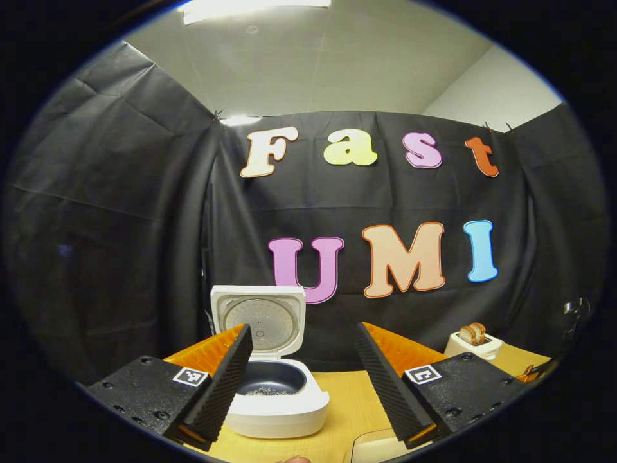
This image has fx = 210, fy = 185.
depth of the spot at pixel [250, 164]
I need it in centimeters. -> Looks like 95.1 centimeters.
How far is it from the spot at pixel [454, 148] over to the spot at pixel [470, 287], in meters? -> I get 0.780 meters.
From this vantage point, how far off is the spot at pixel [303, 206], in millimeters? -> Approximately 867 millimeters.
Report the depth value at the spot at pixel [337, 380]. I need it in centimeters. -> Somewhere near 50.9 centimeters.
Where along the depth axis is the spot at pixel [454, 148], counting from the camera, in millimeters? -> 800 millimeters, roughly.
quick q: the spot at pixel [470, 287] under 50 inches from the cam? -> Yes
